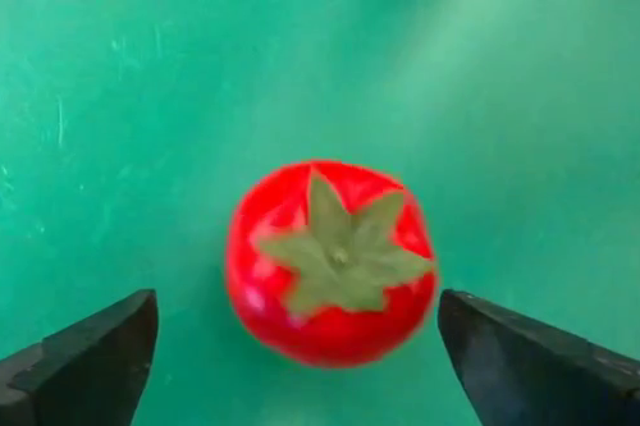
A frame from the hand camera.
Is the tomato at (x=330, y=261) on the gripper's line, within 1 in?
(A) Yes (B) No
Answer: (A) Yes
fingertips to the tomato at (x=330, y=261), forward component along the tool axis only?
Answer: 0.4 in
